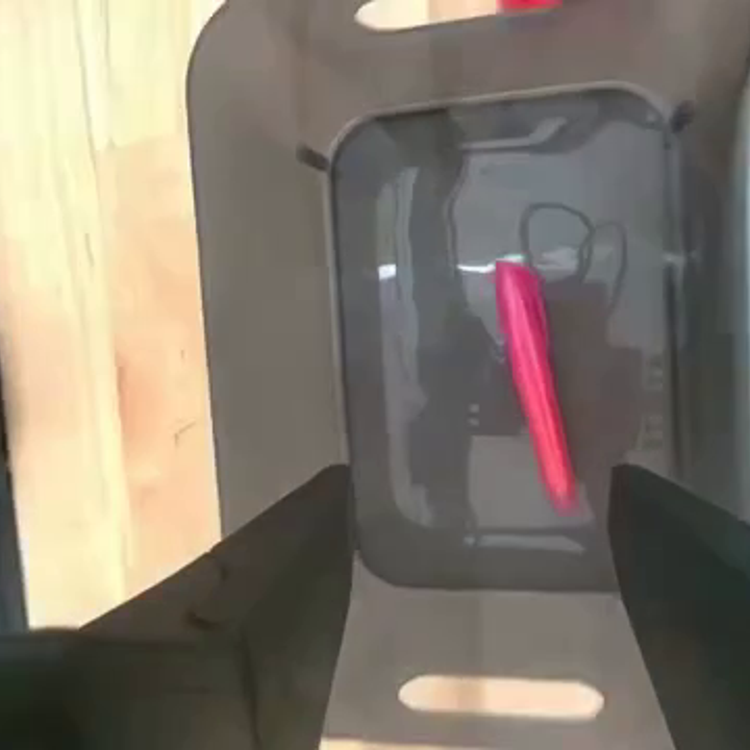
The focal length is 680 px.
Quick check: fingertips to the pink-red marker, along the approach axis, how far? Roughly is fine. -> 119mm
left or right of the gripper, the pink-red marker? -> right
